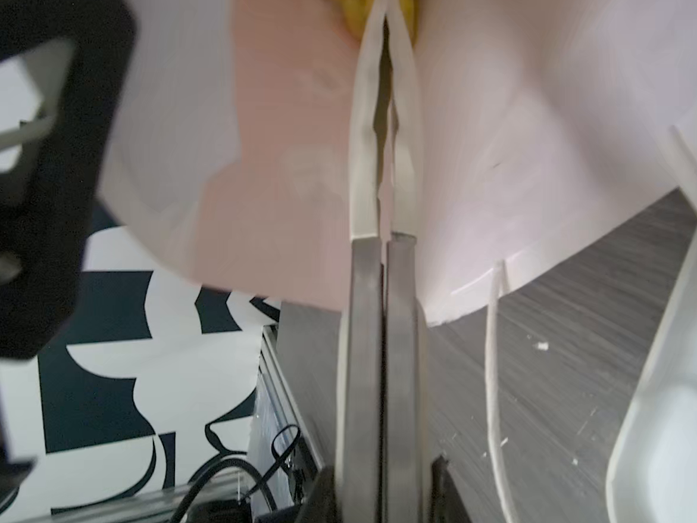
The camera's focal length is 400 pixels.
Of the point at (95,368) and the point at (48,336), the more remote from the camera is the point at (95,368).
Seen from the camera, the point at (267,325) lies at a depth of 26.4 inches.
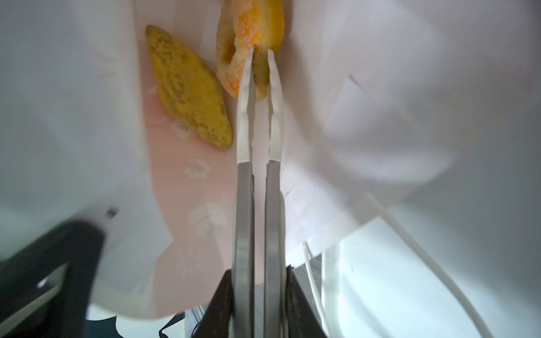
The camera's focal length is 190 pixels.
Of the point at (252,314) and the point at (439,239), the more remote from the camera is the point at (439,239).
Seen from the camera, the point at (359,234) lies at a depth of 5.2 inches.
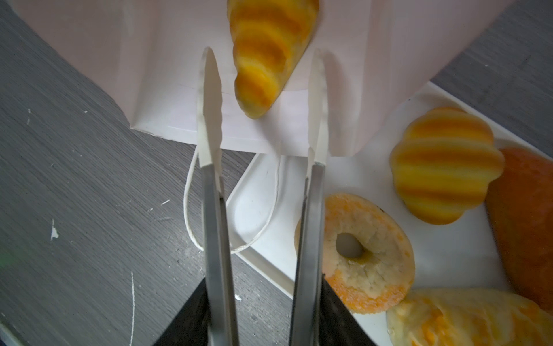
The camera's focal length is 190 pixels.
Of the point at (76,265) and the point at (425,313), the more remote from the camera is the point at (76,265).
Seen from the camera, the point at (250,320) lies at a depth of 7.5 inches.
